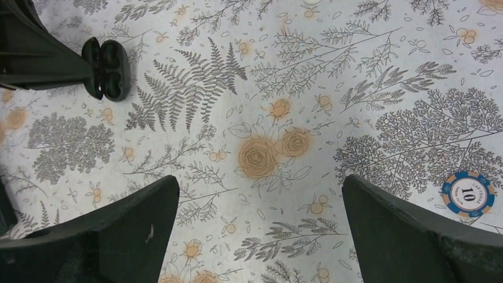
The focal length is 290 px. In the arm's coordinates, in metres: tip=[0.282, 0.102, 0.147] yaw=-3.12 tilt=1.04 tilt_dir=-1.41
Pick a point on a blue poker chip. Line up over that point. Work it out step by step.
Blue poker chip: at (469, 193)
Spot straight below the gripper: (296, 185)
Error right in the image ≈ 0.151 m
Error up in the image ≈ -0.008 m
Image right, in the arm's axes = (cos(yaw), sin(yaw)) = (cos(-3.12), sin(-3.12)) = (-1.000, -0.022)
Image up, in the arm's axes = (-sin(yaw), cos(yaw)) = (0.022, -1.000)
Move = error right × image right + error up × image up = 0.151 × (-1.000, -0.022) + (-0.008) × (0.022, -1.000) = (-0.151, 0.005) m
Goal = tip + move = (0.282, 0.102) + (-0.151, 0.005) = (0.131, 0.107) m
Distance to move = √((-0.151)² + 0.005²) = 0.151 m
Lined up already (within 0.02 m)? 0.151 ≥ 0.02, so no
